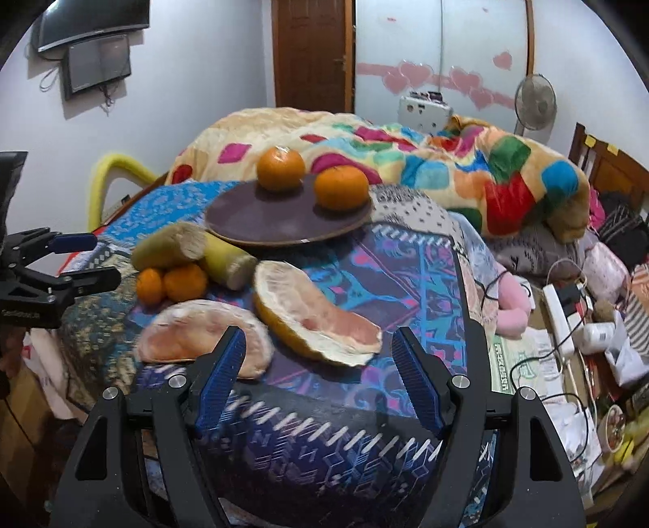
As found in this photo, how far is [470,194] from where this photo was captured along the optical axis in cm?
46.5

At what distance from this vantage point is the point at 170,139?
1.290m

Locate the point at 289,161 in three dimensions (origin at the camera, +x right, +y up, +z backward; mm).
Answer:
(-36, 141, -304)

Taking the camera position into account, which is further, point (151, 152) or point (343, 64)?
point (343, 64)

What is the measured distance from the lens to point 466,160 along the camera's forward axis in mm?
644

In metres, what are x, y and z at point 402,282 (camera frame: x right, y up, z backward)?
(0.073, -0.011, -0.207)

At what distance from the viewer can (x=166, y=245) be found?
6.31 inches

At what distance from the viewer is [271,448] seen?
0.368 ft

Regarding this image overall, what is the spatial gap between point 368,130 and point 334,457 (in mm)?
1045

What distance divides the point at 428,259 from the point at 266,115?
32.73 inches

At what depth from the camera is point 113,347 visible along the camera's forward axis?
0.149 m

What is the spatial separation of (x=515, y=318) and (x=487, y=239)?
21.8cm

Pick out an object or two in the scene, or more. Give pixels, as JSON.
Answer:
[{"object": "bed", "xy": [534, 193]}]

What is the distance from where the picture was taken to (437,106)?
125.2cm

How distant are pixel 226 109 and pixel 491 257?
7.281 ft

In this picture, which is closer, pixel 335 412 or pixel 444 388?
pixel 444 388

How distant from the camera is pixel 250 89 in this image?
6.479ft
